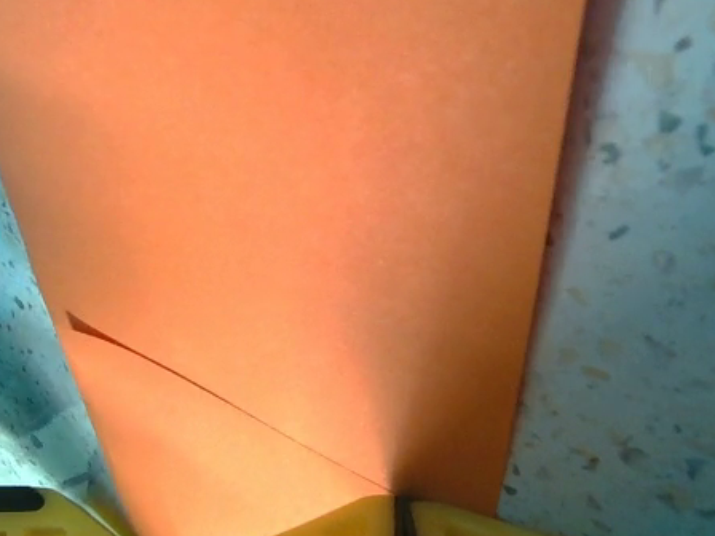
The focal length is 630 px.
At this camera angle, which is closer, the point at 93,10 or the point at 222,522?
the point at 93,10

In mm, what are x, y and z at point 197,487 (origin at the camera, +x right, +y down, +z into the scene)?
(-33, 46, 131)

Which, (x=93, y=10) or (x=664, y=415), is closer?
(x=664, y=415)

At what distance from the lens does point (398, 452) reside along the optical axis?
0.279 feet

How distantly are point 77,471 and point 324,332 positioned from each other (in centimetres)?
13.4

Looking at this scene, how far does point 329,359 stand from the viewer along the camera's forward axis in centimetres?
8.5

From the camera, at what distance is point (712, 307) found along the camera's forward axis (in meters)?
0.051

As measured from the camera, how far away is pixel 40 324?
0.149 m

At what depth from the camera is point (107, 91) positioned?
90 millimetres

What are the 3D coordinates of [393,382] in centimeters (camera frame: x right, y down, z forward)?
(0.5, 1.5, 7.9)

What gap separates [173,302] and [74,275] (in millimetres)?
31

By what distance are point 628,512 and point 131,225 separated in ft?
0.269

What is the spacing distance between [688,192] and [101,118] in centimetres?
8.0

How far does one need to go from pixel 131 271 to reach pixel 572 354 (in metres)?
0.076

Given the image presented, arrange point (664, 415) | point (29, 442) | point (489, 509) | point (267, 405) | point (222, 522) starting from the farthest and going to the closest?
point (29, 442)
point (222, 522)
point (267, 405)
point (489, 509)
point (664, 415)

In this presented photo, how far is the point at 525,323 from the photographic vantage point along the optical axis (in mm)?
64

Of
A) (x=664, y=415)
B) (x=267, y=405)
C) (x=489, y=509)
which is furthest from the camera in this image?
(x=267, y=405)

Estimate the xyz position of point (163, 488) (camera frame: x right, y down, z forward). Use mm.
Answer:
(-44, 51, 143)

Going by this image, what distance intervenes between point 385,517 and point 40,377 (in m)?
0.121

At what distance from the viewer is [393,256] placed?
0.230ft

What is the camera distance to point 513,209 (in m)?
0.059

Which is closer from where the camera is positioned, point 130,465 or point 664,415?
point 664,415

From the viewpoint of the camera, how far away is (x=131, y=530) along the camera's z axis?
0.173 metres
